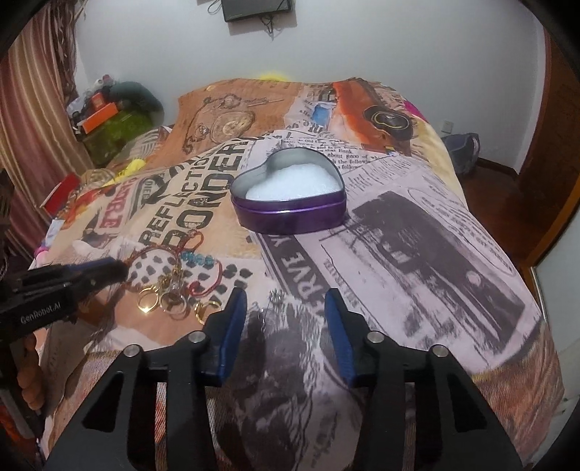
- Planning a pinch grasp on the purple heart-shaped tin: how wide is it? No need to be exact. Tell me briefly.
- About 9 cm across.
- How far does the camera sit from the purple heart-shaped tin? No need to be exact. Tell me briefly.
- Approximately 17 cm.
